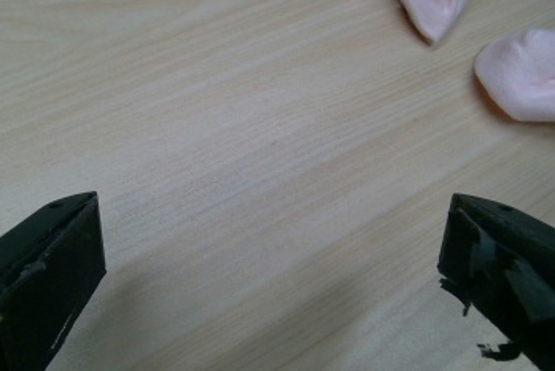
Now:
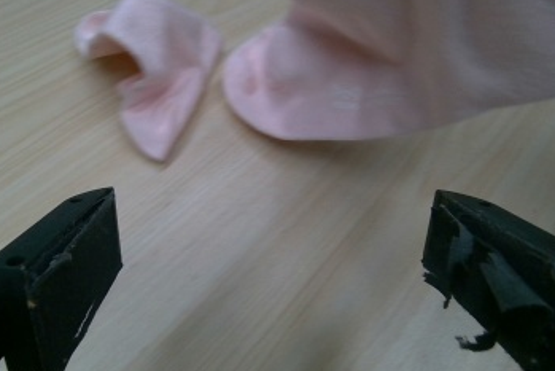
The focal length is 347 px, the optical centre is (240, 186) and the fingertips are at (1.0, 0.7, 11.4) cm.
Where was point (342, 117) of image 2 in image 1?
out of view
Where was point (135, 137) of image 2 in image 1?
[417, 13]
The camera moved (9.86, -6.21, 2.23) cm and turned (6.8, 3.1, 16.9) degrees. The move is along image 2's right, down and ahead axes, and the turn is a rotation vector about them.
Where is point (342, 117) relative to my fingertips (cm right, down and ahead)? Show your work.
Same point in image 1: out of view, so can't triangulate
Depth by eye: about 15.4 cm
Right of the camera = (x - centre x) * depth / focal length = (342 - 240) * 15.4 / 347 = 4.5 cm
Down from the camera = (y - centre y) * depth / focal length = (117 - 186) * 15.4 / 347 = -3.1 cm
From the fingertips = (right, down, depth) - fingertips = (4.5, -3.1, 15.4) - (1.0, 0.7, 11.4) = (3.5, -3.8, 4.0) cm
Between the fingers? no
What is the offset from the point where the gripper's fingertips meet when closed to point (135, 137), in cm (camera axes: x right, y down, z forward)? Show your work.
Same point in image 1: (417, 13)
Lens distortion: small
Corrected for the turn = (417, 13) rotated by (-6.8, -3.1, -16.9) degrees = (338, 27)
Disparity in x = 338 - 135 = 203 px
Pixels from centre = 338 - 240 = 98 px
Depth = (focal length * move right - pixels from centre * move ahead) / disparity = (347 * 9.86 - 98 * 2.23) / 203 = (3421.42 - 218.54) / 203 = 3202.88 / 203 = 15.8 cm
Right of the camera = (x - centre x) * depth / focal length = (135 - 240) * 15.8 / 347 = -4.8 cm
Down from the camera = (y - centre y) * depth / focal length = (137 - 186) * 15.8 / 347 = -2.2 cm
From the fingertips = (right, down, depth) - fingertips = (-4.8, -2.2, 15.8) - (1.0, 0.7, 11.4) = (-5.8, -2.9, 4.4) cm
Between the fingers? no
